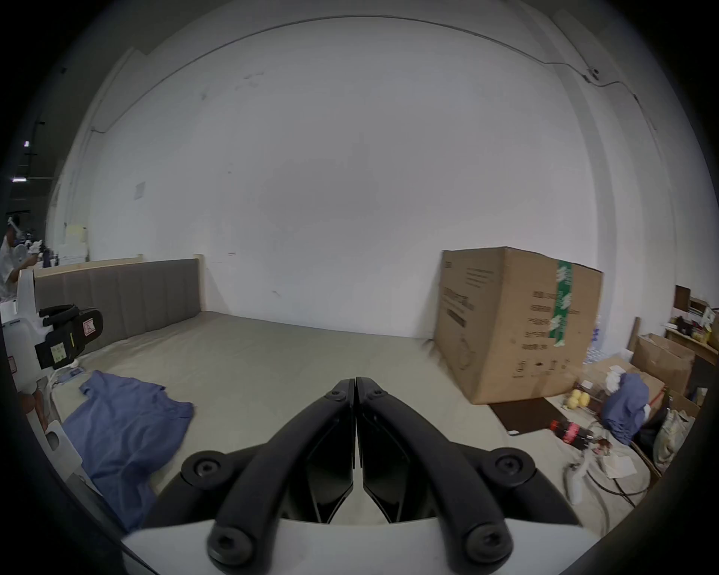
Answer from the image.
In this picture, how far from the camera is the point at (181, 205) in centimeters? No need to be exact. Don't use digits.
one hundred fifteen centimetres

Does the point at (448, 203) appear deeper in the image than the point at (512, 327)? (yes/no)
yes

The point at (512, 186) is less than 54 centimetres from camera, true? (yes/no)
no

